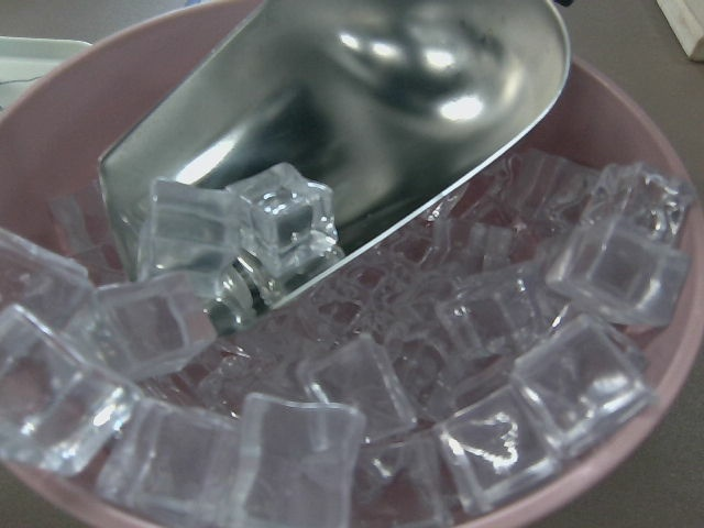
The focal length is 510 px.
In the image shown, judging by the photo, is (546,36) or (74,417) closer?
(74,417)

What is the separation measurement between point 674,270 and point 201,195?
13.0 cm

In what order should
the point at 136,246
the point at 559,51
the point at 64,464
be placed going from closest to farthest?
1. the point at 64,464
2. the point at 136,246
3. the point at 559,51

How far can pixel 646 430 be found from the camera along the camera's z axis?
0.355ft

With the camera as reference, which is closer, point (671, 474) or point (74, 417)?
point (74, 417)

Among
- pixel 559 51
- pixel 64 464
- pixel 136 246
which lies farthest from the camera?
pixel 559 51

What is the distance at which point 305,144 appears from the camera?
0.563 ft

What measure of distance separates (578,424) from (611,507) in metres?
0.105

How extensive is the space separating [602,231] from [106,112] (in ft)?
0.570

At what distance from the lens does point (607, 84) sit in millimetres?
180

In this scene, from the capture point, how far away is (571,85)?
18.6 cm

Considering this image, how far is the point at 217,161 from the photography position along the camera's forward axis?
0.185 metres

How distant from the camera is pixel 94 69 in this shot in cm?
18.4

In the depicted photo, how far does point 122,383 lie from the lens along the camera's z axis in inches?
4.00

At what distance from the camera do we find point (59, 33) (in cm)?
37.7

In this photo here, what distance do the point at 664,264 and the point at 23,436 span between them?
0.479 feet

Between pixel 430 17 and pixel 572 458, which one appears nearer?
pixel 572 458

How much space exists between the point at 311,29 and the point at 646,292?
135 mm

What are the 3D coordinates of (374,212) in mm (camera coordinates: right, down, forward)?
(7, -18, 166)

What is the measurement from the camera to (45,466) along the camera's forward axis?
8.9cm

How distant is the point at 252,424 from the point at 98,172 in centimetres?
12.8

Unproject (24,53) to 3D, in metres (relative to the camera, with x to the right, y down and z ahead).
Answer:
(-0.228, -0.149, 0.353)

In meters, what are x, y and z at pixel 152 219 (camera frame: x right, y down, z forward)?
(-0.058, -0.014, 0.147)
